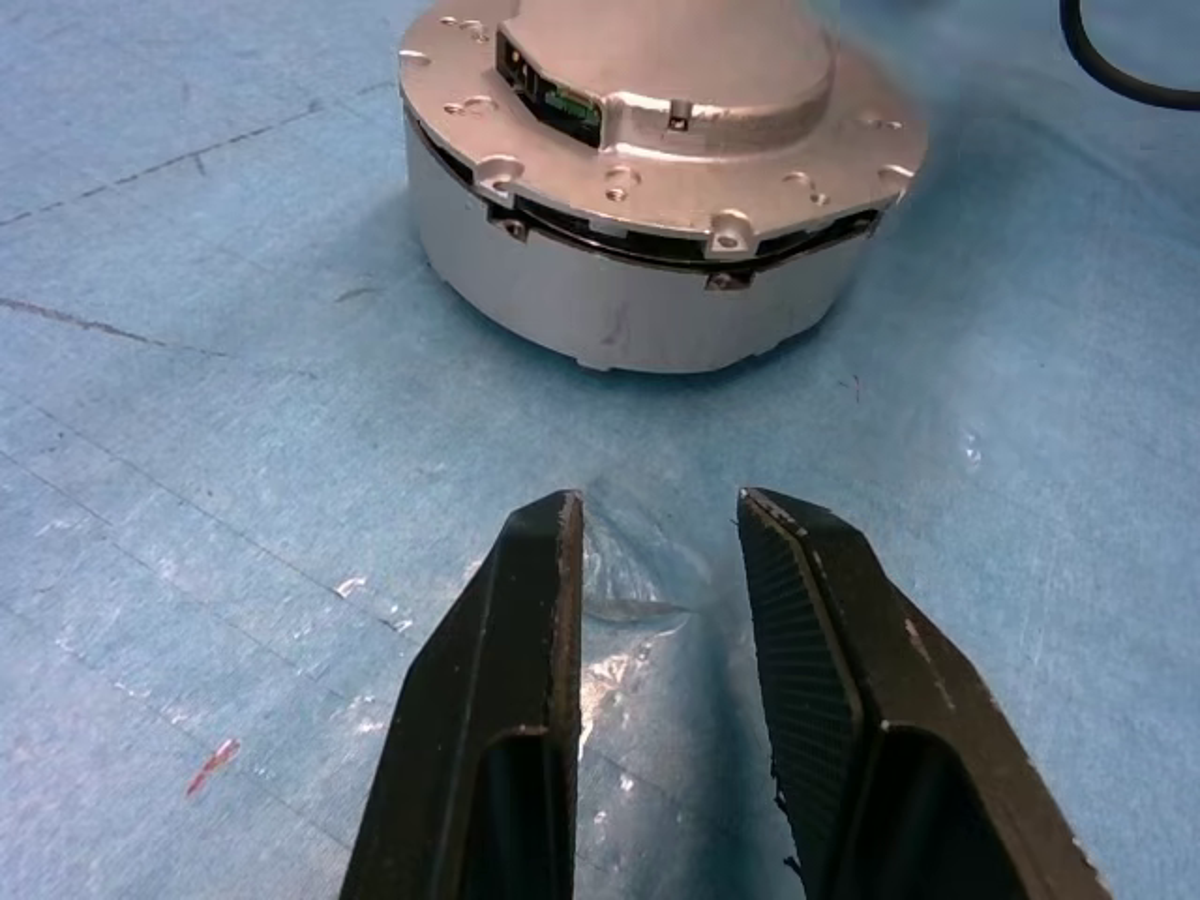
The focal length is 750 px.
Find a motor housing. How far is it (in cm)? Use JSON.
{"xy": [636, 282], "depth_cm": 11.6}
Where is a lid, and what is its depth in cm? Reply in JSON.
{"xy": [657, 94], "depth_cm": 11.3}
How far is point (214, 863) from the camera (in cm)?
8.8
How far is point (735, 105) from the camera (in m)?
0.115
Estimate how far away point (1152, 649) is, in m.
0.127
